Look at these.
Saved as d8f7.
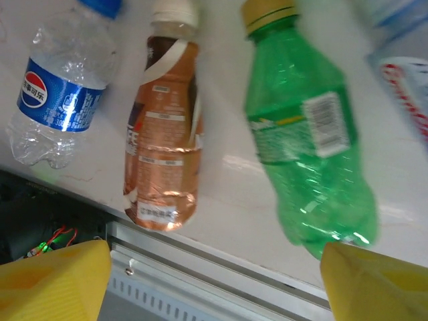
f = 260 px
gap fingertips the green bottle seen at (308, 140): 3.1 inches
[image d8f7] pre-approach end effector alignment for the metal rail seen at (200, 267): left by 0.6 inches and down by 5.9 inches
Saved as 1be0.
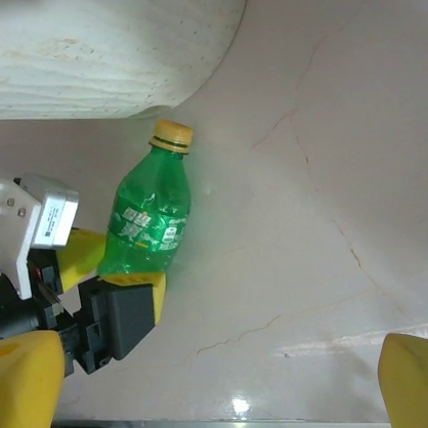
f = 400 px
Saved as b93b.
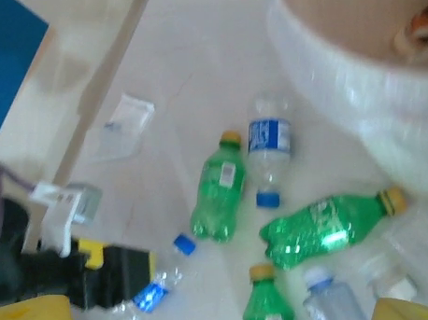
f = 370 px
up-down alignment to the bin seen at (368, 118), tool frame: up by 0.5 inches
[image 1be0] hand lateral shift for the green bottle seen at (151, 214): left by 2.0 inches
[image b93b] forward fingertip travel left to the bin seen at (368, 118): 5.1 inches
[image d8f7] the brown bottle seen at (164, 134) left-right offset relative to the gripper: left by 1.4 inches
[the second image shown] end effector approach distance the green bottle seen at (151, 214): 7.8 inches
